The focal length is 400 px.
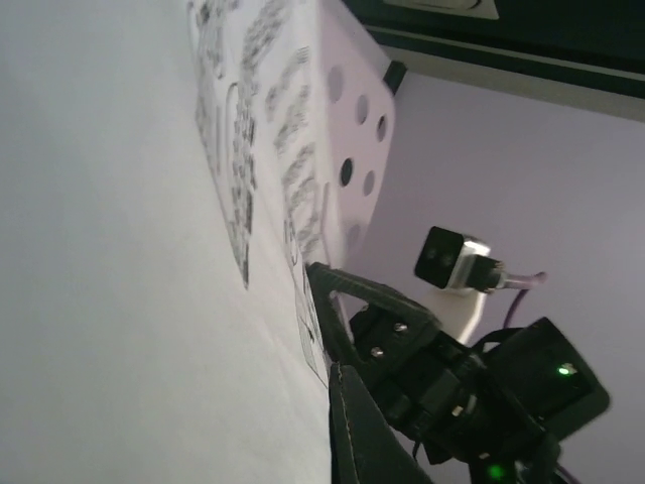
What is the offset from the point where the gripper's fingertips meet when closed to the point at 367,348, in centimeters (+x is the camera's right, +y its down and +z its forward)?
(2.4, 2.8, 14.8)

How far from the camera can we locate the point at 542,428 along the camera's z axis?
0.906 ft

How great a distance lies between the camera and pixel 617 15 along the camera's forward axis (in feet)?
8.907

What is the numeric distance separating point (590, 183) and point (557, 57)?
113.29 inches

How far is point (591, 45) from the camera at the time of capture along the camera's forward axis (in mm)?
2773

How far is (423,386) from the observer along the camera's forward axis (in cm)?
22.6

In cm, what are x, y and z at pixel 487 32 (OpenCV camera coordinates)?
(127.8, -169.0, 310.7)

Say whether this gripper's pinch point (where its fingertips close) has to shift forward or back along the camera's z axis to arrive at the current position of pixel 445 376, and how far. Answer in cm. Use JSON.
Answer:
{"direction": "forward", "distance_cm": 12.9}

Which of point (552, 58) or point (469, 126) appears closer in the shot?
point (469, 126)

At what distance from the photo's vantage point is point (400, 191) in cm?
82.7

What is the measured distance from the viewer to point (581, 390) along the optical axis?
0.272m

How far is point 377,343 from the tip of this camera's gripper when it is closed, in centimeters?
15.1

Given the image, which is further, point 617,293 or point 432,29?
point 432,29

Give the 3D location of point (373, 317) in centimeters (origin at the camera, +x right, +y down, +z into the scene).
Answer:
(3.1, 4.7, 25.9)

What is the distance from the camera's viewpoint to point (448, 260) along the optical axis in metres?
0.269

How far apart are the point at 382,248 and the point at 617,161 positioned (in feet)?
1.424

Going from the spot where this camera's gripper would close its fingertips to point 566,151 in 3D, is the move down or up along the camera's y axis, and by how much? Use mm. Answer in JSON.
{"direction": "up", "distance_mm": 200}

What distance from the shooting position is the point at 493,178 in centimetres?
74.0

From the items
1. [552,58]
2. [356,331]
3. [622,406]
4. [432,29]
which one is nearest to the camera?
[356,331]

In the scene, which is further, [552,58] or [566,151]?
[552,58]

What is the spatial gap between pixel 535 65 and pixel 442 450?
11.326 ft

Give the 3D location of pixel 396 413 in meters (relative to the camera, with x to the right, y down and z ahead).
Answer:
(0.040, 0.096, 0.225)

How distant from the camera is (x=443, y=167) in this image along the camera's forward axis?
0.790 m

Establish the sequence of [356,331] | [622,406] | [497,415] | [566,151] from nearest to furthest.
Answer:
1. [356,331]
2. [497,415]
3. [622,406]
4. [566,151]

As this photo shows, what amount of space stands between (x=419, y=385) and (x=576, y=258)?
1.872 ft

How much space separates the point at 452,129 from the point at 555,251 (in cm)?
30.6

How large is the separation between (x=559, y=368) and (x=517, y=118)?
60.0 cm
